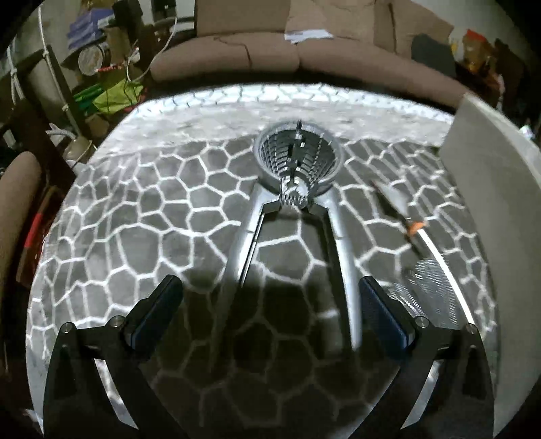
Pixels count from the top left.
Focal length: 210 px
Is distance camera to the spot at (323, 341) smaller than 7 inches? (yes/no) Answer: Yes.
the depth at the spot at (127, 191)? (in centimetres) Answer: 15.8 centimetres.
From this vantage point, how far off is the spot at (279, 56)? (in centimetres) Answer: 57.3 centimetres.
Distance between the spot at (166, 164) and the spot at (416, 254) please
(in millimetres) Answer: 225 millimetres.
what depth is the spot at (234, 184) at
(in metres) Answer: 0.160 metres.
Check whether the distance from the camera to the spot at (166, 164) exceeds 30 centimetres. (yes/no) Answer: No.
